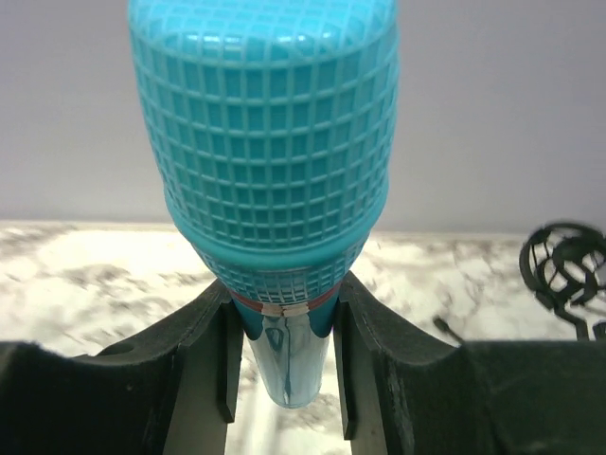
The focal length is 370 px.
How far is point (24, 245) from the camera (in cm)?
56.7
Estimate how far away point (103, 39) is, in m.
0.324
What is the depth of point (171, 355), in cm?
6.9
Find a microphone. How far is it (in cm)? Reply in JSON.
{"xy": [268, 97], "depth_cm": 5.0}
